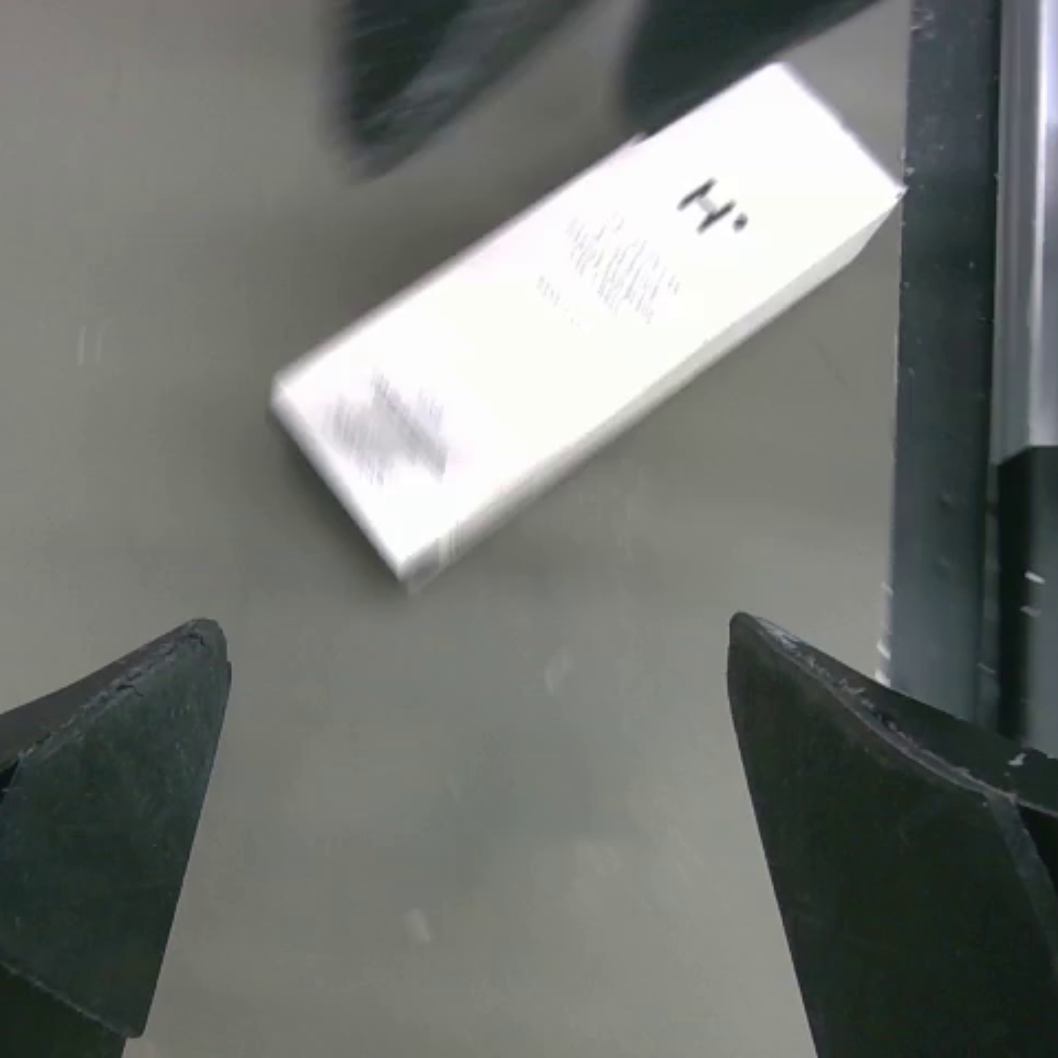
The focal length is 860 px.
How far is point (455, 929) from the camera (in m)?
0.23
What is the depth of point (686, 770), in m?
0.24
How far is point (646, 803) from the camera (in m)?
0.23
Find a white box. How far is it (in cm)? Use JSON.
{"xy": [472, 386], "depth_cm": 21.3}
